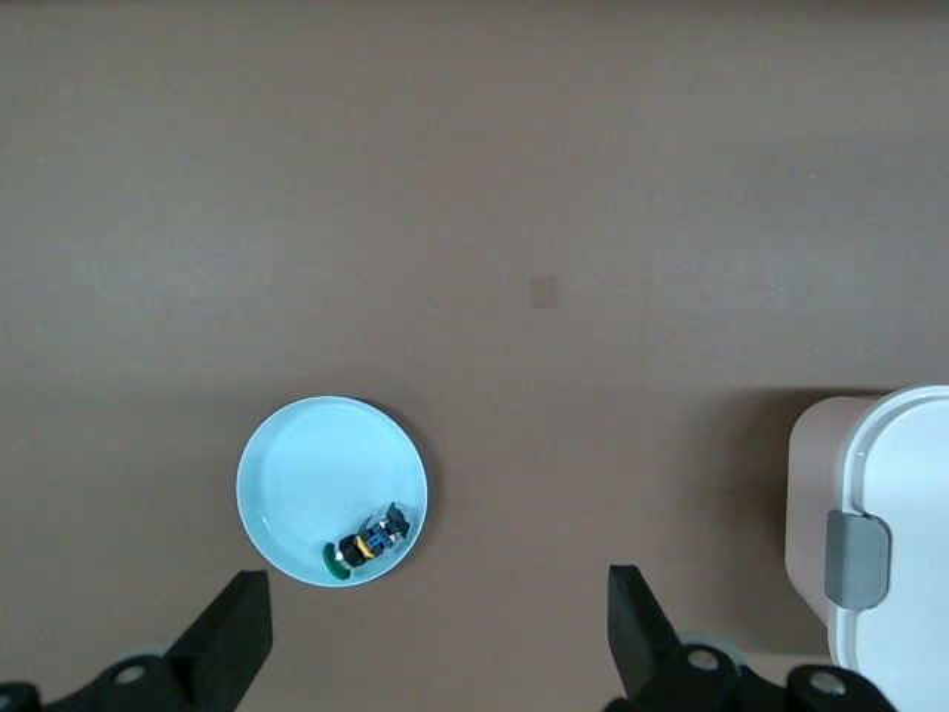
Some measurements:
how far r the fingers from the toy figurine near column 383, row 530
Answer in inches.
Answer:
About 15.0 in straight-line.
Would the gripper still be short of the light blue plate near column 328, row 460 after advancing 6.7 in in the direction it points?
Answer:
yes
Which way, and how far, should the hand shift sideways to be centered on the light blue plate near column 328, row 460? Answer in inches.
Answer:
About 5.4 in to the left.
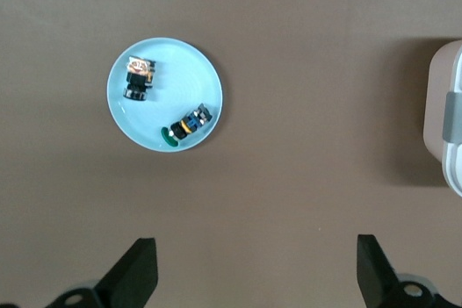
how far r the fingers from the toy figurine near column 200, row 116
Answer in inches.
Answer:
About 15.5 in straight-line.
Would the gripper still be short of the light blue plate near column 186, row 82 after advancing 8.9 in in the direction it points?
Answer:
yes
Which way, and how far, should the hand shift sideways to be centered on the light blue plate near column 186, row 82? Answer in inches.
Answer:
About 5.7 in to the left.
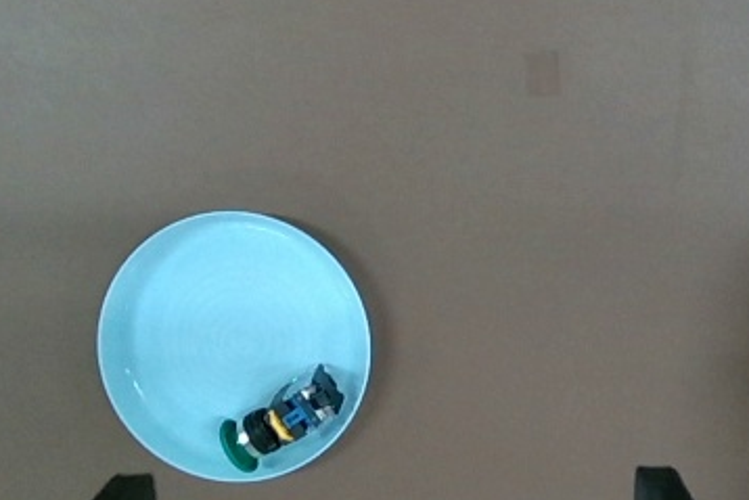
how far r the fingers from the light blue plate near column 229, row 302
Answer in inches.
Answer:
About 16.5 in straight-line.
